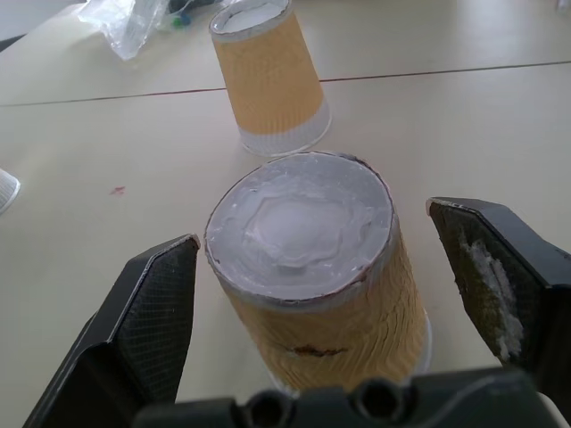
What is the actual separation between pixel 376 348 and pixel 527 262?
42 millimetres

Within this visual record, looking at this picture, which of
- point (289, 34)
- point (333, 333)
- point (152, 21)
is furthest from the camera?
point (152, 21)

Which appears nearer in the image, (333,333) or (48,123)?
(333,333)

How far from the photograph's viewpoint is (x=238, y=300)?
0.088 meters

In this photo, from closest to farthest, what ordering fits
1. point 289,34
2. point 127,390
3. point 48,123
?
1. point 127,390
2. point 289,34
3. point 48,123

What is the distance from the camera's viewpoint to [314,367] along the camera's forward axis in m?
0.092

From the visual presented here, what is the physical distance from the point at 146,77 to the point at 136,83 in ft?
0.046

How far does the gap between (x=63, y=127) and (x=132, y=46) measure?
0.170 meters

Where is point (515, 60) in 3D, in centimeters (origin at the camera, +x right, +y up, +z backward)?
(17.6, 11.6, -26.1)

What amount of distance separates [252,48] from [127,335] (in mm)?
181

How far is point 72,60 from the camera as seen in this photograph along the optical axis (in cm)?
46.2

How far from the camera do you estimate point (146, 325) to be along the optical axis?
0.223 ft

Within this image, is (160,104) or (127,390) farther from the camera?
(160,104)

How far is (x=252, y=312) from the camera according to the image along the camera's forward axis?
3.46 inches

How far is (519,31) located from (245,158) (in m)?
0.248

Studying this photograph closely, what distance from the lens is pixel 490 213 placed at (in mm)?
76

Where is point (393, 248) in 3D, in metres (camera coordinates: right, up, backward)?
(0.026, -0.008, -0.081)

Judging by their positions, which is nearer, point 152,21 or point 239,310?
point 239,310

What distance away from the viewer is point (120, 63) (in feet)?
1.380

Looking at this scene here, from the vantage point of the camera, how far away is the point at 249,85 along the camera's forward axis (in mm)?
215

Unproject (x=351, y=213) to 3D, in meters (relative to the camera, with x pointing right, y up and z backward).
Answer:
(0.018, 0.000, -0.090)

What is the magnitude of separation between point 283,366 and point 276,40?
0.563 ft

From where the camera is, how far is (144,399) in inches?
2.51
